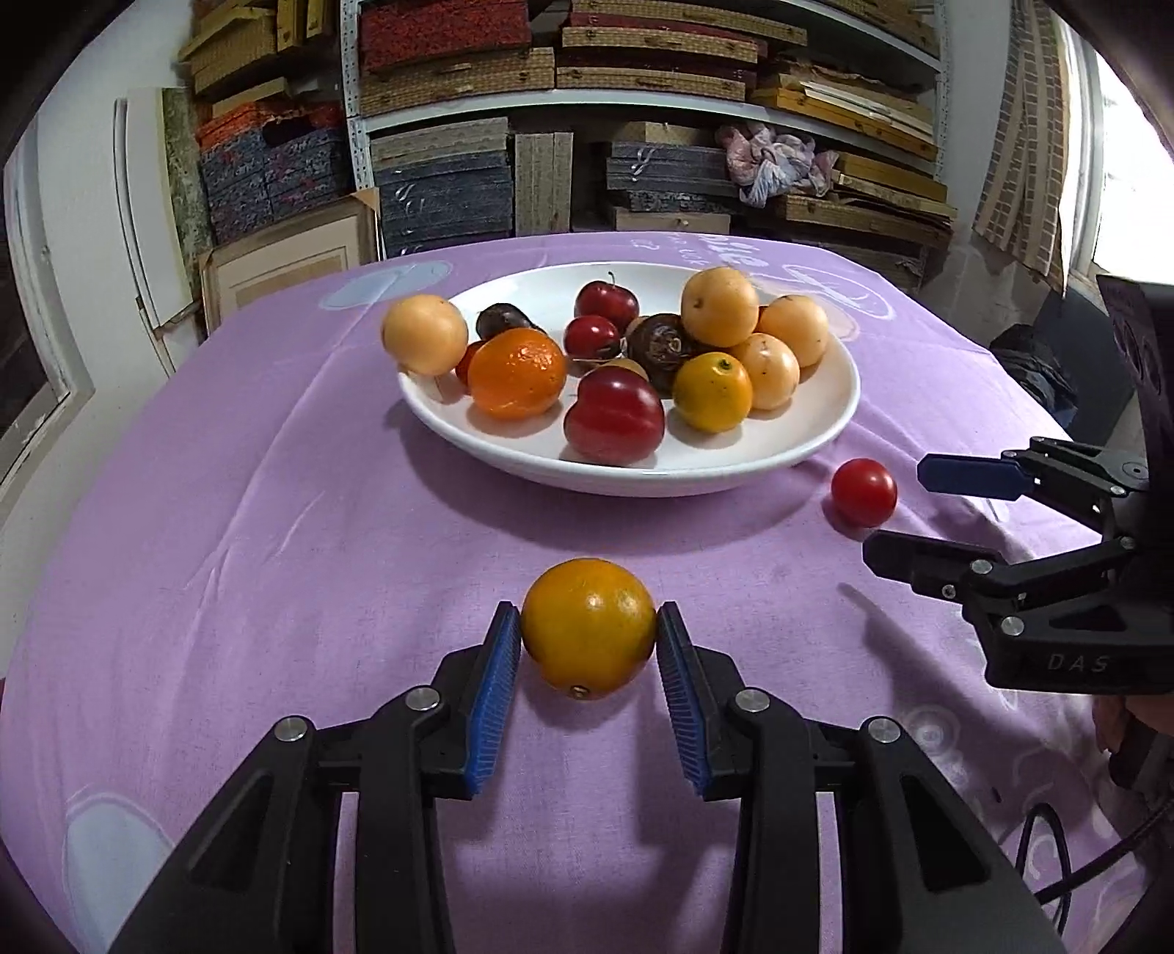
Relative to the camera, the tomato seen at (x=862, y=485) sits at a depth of 17 cm.
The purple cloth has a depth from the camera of 17 cm.
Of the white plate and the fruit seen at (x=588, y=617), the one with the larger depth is the white plate.
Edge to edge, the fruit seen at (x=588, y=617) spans 3 cm.
